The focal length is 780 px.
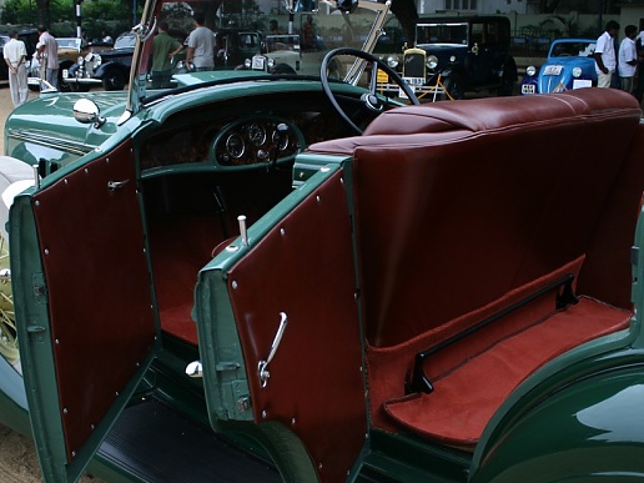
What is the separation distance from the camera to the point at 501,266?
8.64ft

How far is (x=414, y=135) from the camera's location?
213cm

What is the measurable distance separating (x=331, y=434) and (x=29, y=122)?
9.07 feet

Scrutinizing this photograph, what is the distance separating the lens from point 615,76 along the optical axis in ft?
49.3

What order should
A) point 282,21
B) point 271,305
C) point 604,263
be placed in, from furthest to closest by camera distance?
1. point 282,21
2. point 604,263
3. point 271,305

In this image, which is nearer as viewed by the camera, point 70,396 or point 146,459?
point 70,396

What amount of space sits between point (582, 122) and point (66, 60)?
19988 mm

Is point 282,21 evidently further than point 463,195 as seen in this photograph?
Yes

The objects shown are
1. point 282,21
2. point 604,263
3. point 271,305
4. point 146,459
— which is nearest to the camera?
point 271,305

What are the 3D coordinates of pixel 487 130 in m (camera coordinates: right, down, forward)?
(0.45, -0.30, 2.17)

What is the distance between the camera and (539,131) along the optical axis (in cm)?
232

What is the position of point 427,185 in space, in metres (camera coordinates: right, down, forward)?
(0.28, -0.15, 2.12)

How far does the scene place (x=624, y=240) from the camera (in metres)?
3.10

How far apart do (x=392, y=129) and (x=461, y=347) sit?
85 cm

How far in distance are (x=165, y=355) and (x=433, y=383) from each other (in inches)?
37.7

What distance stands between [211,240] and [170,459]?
5.03 feet

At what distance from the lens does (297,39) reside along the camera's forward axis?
3929 mm

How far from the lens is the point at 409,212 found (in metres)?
2.15

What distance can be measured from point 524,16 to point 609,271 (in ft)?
93.4

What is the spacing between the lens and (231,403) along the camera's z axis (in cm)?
164

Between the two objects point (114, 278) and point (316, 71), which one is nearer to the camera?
point (114, 278)

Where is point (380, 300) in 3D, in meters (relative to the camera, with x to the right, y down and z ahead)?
(0.17, 0.17, 2.29)

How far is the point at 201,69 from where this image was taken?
12.3 ft
